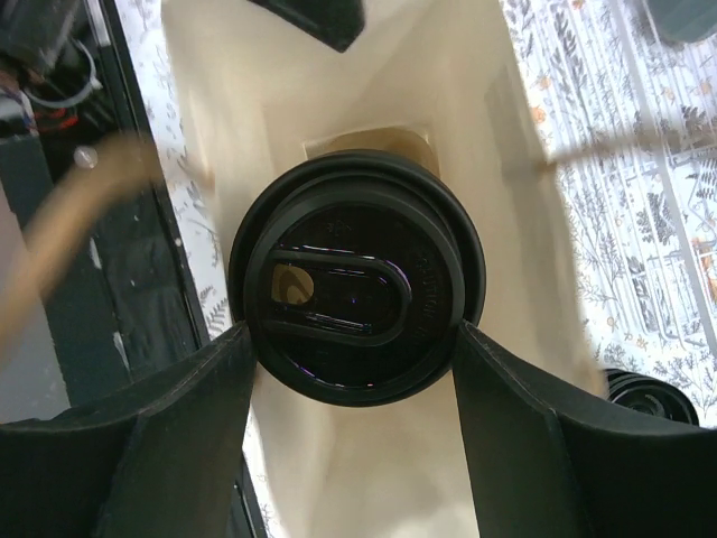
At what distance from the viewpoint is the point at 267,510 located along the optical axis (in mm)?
410

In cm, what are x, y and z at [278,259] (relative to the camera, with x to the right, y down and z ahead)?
(-2.5, -0.4, 13.6)

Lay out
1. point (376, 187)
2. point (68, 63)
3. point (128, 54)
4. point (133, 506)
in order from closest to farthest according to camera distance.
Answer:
1. point (133, 506)
2. point (376, 187)
3. point (68, 63)
4. point (128, 54)

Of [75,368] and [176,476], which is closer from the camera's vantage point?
[176,476]

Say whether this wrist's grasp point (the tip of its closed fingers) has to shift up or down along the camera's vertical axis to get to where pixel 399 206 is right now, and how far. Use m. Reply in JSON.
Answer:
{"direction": "up", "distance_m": 0.039}

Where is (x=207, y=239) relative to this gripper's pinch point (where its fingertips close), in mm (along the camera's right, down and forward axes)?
(-142, -52, 267)

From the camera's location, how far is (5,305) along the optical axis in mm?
391

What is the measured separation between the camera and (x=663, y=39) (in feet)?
1.614

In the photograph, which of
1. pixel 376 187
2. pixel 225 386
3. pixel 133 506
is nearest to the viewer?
pixel 133 506

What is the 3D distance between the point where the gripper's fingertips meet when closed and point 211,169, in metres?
0.328

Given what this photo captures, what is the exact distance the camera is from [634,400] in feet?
1.289

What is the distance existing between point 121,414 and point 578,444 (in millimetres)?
71

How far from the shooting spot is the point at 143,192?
0.413m

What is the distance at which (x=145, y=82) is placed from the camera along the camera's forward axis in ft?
1.365

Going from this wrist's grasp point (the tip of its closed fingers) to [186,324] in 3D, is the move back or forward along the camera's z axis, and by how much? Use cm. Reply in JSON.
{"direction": "forward", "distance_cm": 26.2}

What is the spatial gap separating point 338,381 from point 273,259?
0.153ft

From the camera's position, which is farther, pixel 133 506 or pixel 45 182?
pixel 45 182

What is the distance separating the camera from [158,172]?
0.415 metres

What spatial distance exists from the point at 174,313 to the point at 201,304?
26mm

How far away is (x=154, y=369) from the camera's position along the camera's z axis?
1.327 feet

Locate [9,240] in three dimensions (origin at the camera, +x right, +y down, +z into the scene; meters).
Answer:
(-0.317, -0.030, 0.395)

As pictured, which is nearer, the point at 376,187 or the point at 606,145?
the point at 376,187

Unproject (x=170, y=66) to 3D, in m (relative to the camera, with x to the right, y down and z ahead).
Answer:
(-0.181, -0.200, 0.420)

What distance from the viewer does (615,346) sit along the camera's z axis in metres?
0.465

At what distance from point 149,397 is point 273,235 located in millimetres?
63

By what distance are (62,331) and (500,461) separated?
0.425m

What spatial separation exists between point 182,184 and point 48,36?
14.5cm
